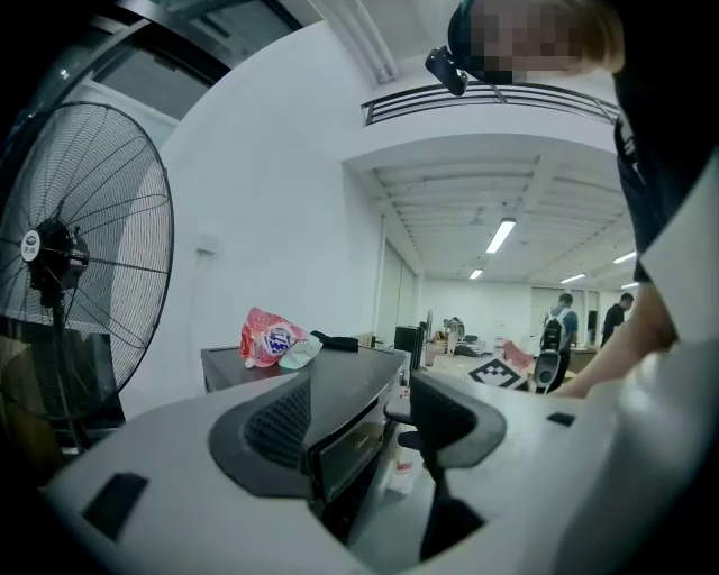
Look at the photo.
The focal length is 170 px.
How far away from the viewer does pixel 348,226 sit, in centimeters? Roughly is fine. 171cm
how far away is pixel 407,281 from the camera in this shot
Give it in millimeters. 4747mm
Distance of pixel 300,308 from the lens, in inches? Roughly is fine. 47in
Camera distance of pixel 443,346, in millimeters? 4546mm
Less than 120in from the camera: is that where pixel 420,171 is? Yes
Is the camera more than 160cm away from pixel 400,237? Yes
